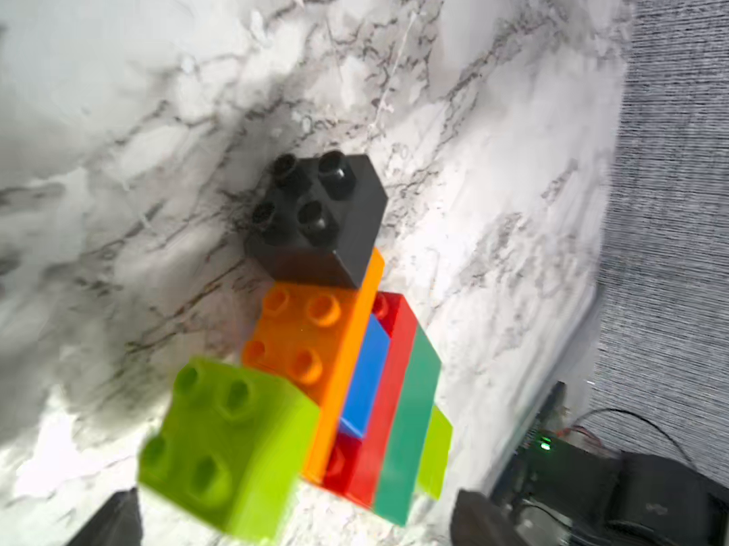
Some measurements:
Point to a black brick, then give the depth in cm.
column 317, row 216, 10.9 centimetres

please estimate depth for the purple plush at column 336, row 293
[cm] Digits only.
Can't see any purple plush

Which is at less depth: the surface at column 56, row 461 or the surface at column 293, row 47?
surface at column 56, row 461

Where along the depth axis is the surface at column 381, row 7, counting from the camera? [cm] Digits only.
16.2

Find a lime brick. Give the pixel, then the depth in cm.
column 231, row 447, 8.4 centimetres

